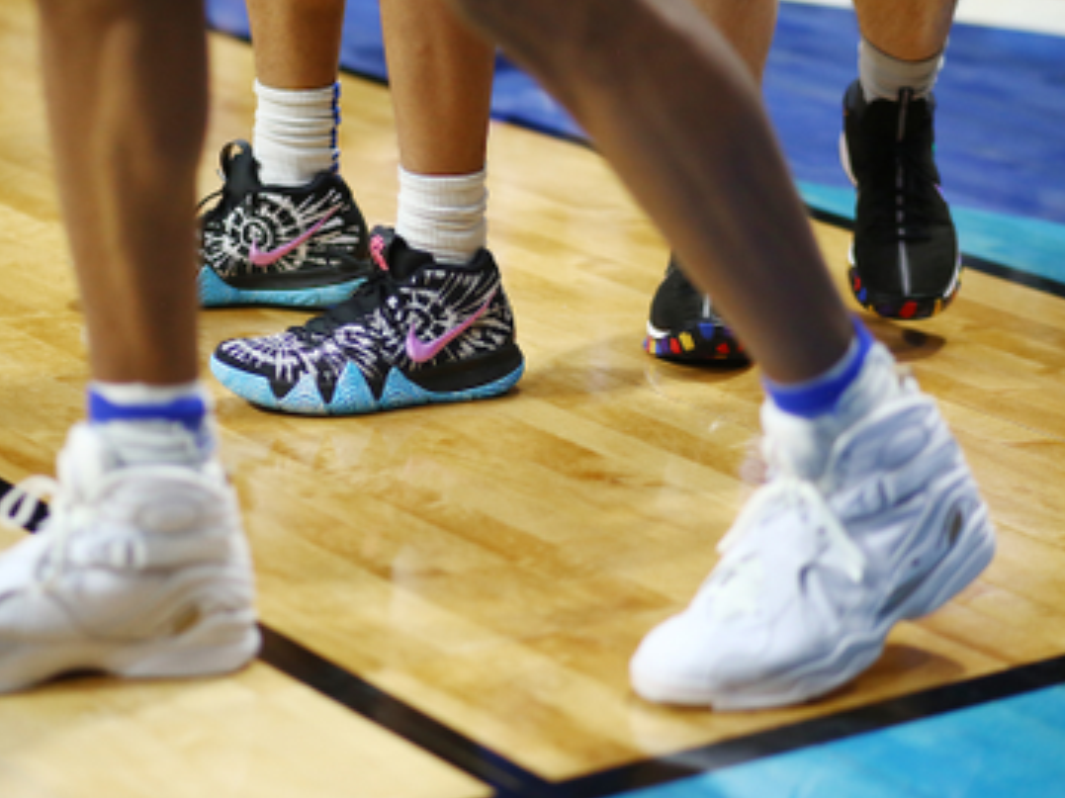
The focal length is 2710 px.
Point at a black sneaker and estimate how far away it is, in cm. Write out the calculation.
Position in the image: (387, 342)
Endpoints: (221, 381), (511, 310)
Size in pixels = √((511 − 221)² + (381 − 310)²) = 299 px
Physical size ≈ 29.1 cm
Depth = focal length × physical size / size in pixels = 2710 × 29.1 / 299 = 263.7 cm
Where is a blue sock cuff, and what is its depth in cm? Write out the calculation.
Position in the image: (146, 410)
Endpoints: (87, 407), (206, 413)
Size in pixels = √((206 − 87)² + (413 − 407)²) = 119 px
Physical size ≈ 8.8 cm
Depth = focal length × physical size / size in pixels = 2710 × 8.8 / 119 = 200.4 cm
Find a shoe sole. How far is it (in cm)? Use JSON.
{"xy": [69, 660], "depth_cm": 203.4}
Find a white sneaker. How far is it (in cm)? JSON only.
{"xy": [72, 588], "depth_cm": 200.9}
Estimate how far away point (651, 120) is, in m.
1.920
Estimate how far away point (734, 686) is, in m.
2.038
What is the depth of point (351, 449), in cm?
252.2
